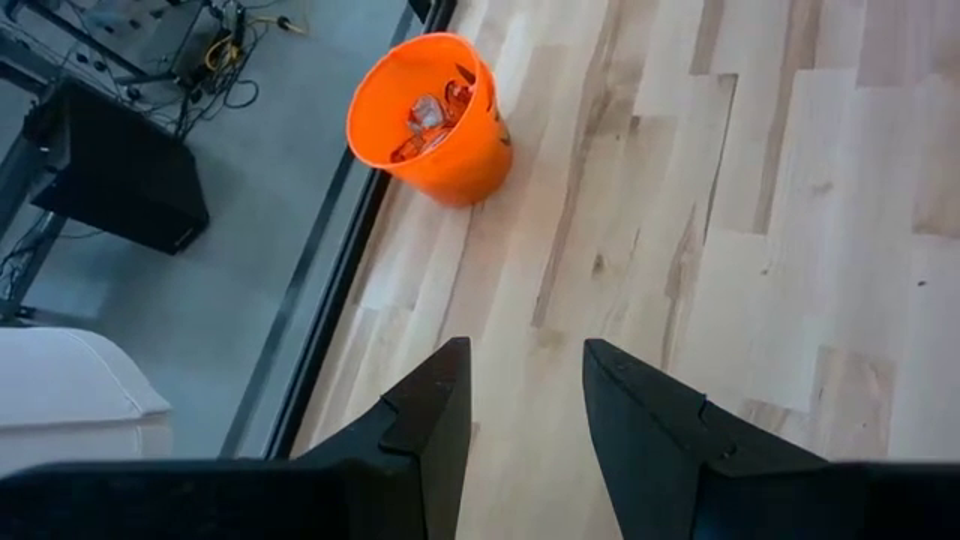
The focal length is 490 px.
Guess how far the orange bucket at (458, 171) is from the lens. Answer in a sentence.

From the lens, the orange bucket at (458, 171) is about 459 mm away.

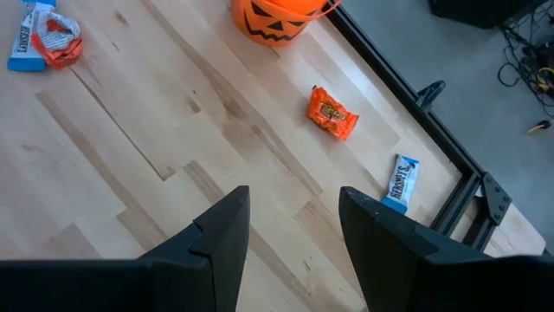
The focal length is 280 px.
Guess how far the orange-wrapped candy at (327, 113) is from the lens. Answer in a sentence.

From the lens, the orange-wrapped candy at (327, 113) is about 386 mm away.

